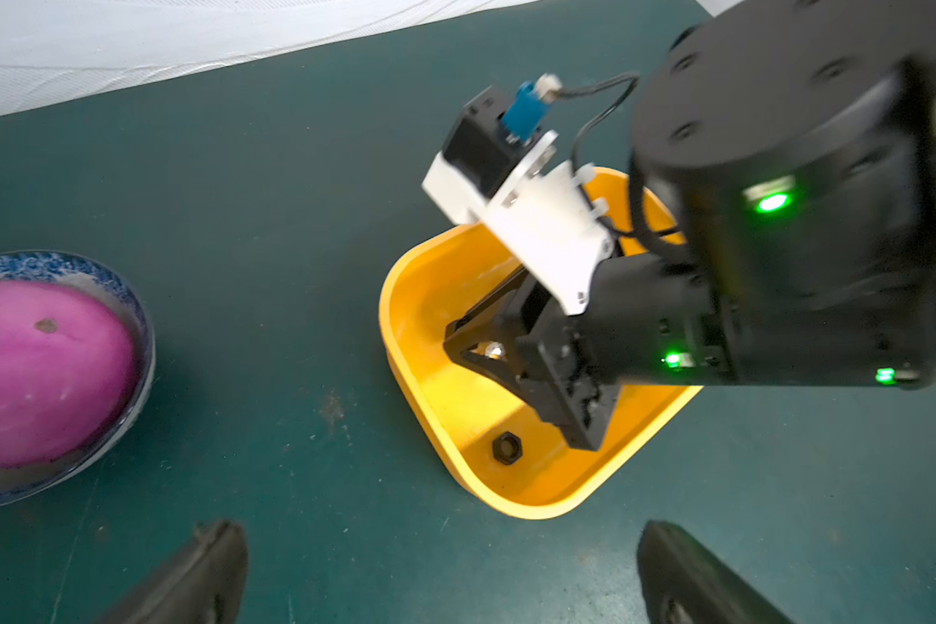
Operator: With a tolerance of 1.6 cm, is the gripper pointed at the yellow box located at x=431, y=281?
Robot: No
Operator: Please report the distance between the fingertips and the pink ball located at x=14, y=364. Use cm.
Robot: 19.8 cm.
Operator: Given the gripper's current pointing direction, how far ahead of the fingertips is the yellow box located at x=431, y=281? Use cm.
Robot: Roughly 20.5 cm.
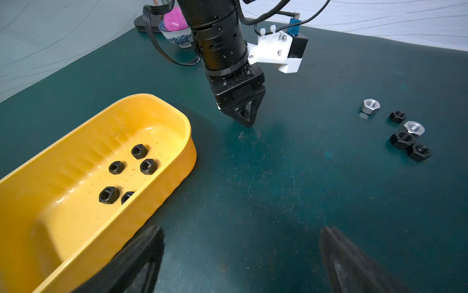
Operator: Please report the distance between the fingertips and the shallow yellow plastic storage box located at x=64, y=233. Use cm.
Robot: 27.1 cm.
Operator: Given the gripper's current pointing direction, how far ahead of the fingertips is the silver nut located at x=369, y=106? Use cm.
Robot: Roughly 22.9 cm.
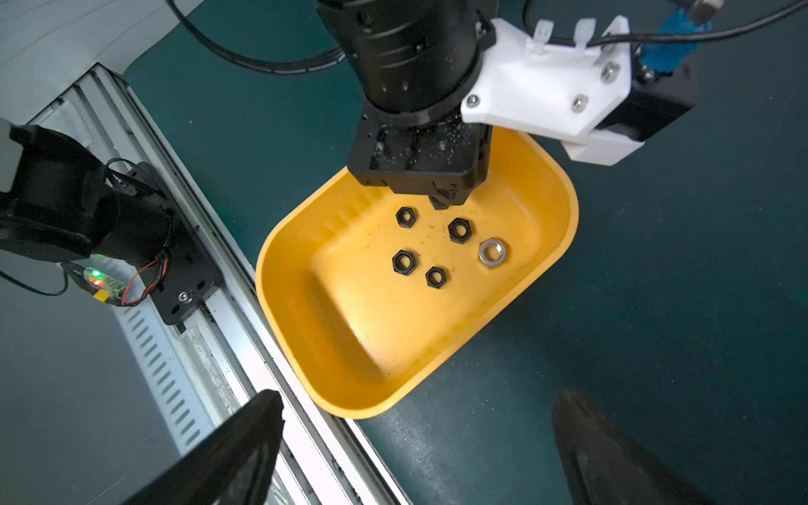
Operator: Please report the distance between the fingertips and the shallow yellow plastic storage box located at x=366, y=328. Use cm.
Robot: 18.3 cm.
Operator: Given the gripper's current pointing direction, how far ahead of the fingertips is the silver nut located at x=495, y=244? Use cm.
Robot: Roughly 17.9 cm.
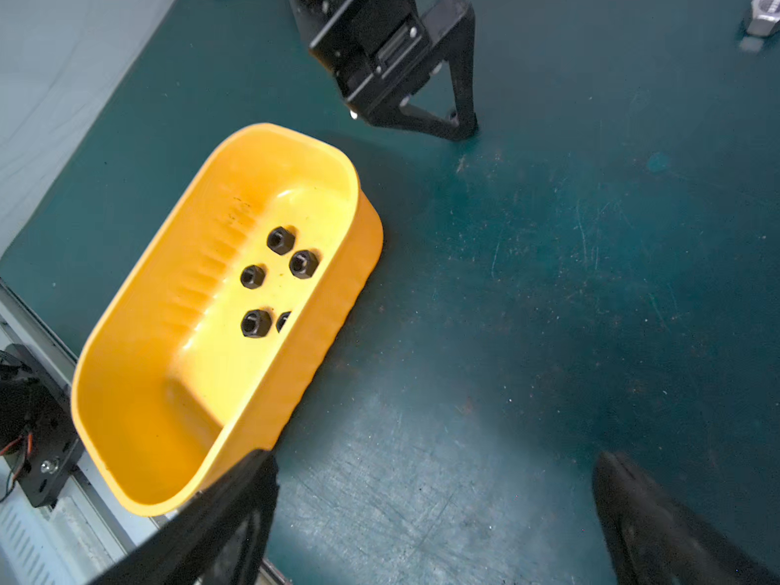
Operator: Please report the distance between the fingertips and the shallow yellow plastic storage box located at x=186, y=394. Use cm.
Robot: 29.1 cm.
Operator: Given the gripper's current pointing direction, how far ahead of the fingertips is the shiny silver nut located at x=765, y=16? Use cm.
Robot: Roughly 21.9 cm.
